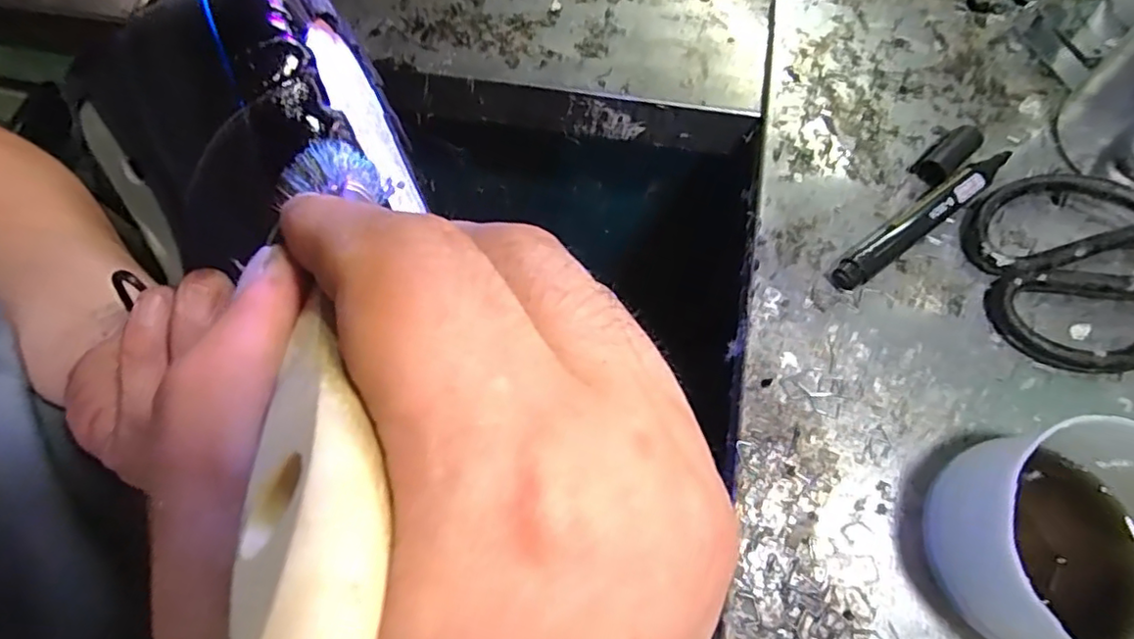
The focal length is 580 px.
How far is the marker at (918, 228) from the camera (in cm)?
31.2
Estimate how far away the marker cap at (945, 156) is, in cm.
32.5
